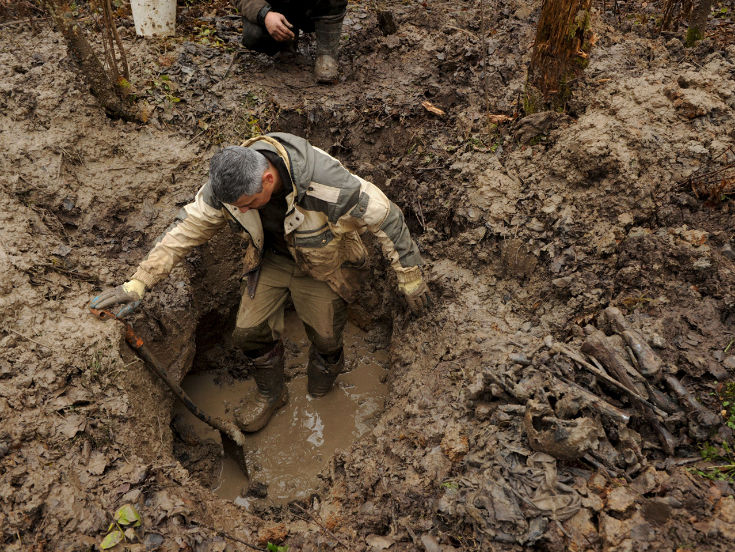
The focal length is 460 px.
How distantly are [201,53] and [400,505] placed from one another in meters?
4.44

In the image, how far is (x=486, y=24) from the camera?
4681 mm

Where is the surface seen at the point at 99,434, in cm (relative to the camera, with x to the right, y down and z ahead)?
(-151, 89, 261)

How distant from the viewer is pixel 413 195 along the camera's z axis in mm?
4134

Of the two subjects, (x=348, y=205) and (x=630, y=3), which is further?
(x=630, y=3)

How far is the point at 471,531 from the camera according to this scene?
7.26ft

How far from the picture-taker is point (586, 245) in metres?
3.08

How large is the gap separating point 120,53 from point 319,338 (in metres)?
3.02

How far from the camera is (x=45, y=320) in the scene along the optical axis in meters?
2.86

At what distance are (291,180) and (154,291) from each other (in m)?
1.52

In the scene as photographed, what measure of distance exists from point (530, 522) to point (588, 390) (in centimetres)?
76

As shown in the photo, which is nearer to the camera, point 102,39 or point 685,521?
point 685,521

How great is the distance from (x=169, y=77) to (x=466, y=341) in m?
3.68

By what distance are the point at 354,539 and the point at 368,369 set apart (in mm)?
2045

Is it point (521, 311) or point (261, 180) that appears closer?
point (261, 180)

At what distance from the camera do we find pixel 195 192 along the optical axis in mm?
3956

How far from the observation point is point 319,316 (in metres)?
3.68

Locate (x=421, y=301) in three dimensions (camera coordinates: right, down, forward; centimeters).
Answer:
(40, 19, 342)

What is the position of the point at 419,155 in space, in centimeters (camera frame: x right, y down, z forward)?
(48, -110, 419)

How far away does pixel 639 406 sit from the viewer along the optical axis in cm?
231

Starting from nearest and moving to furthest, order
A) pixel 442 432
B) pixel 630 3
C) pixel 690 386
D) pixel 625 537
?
1. pixel 625 537
2. pixel 690 386
3. pixel 442 432
4. pixel 630 3

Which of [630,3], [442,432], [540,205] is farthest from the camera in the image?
[630,3]

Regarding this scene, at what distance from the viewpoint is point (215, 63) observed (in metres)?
4.54
